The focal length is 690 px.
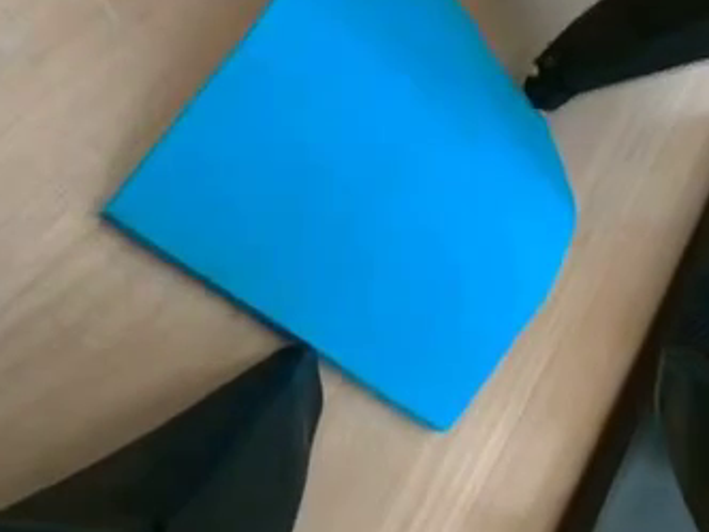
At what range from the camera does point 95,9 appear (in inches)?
3.13

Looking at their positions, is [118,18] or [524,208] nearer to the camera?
[118,18]

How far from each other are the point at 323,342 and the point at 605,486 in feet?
0.305

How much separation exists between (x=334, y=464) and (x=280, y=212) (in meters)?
0.040

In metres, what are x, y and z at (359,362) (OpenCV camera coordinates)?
(0.001, 0.015, 0.111)

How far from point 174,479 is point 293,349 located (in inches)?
1.54

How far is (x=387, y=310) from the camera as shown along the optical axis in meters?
0.113

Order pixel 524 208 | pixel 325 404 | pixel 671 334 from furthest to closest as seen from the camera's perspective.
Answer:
pixel 671 334
pixel 524 208
pixel 325 404

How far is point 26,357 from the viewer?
78 mm

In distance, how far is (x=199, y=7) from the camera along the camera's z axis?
88 mm

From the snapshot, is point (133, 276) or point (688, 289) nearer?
point (133, 276)

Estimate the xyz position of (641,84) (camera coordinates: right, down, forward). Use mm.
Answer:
(73, -46, 168)

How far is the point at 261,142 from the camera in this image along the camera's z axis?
97 millimetres

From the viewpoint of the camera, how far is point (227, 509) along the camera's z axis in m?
0.072

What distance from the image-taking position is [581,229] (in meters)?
0.151

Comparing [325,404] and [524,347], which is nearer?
[325,404]

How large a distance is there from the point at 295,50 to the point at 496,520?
0.316ft

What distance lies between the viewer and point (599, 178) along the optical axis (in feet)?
0.508

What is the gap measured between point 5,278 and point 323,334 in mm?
45

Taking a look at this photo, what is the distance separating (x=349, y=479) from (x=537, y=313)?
5.5cm

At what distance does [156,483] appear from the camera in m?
0.064

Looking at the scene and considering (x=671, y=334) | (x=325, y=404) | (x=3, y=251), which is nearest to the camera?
(x=3, y=251)

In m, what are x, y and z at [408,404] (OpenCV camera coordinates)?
(0.010, 0.024, 0.117)
